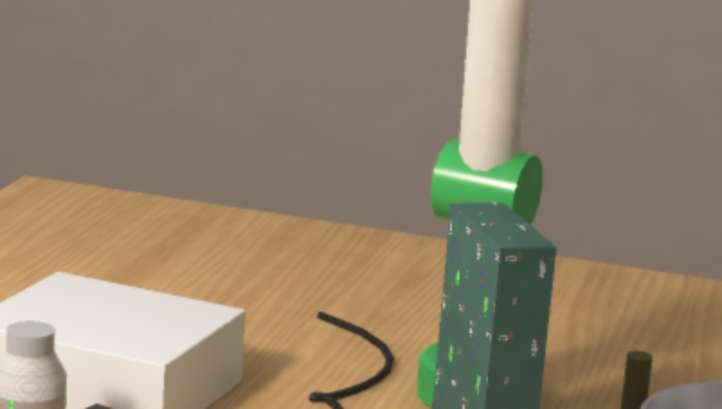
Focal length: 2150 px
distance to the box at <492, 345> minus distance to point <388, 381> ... -0.21 m.
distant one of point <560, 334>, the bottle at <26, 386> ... Point <560, 334>.
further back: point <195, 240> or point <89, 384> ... Point <195, 240>.
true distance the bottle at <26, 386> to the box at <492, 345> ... 0.29 m.
